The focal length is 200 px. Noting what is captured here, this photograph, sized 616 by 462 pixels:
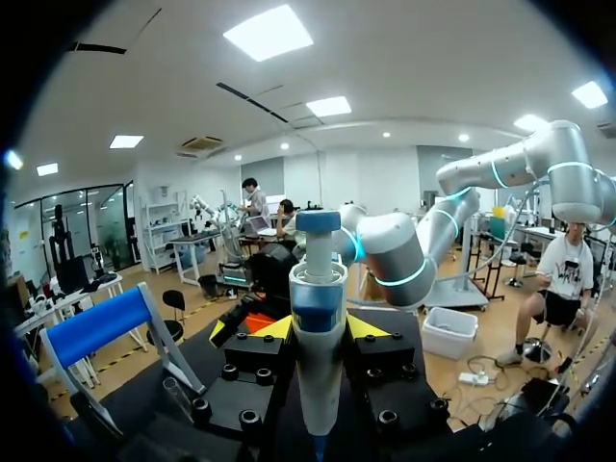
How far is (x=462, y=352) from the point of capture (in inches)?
41.06

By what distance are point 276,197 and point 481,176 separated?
584.5cm

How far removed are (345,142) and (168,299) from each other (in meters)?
4.748

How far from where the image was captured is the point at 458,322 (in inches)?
49.90

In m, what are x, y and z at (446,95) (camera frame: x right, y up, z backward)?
(1.788, 2.015, -1.876)

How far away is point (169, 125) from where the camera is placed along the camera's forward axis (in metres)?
2.160

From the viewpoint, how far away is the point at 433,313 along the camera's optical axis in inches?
55.45

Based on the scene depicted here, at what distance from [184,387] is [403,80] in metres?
3.046

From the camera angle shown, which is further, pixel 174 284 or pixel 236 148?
pixel 236 148

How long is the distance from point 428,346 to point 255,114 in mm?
3620

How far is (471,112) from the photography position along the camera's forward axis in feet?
6.911

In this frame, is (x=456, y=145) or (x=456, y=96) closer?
(x=456, y=96)

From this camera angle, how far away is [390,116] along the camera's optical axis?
118.55 inches

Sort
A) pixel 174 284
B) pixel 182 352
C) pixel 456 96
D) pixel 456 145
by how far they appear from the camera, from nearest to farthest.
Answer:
pixel 182 352 < pixel 456 96 < pixel 174 284 < pixel 456 145

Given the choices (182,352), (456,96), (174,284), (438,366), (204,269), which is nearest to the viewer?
(182,352)

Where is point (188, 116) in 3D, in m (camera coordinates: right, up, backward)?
(-1.883, 1.798, -2.123)

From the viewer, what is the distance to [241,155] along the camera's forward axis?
487.7cm

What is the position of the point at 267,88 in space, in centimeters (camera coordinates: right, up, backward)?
(-61.8, 186.6, -193.5)

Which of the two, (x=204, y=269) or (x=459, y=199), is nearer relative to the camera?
(x=459, y=199)

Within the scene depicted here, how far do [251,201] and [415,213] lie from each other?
395.2 cm

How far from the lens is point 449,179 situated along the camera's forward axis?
0.479 metres

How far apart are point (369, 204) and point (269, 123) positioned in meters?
3.133

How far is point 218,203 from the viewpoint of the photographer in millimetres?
5499
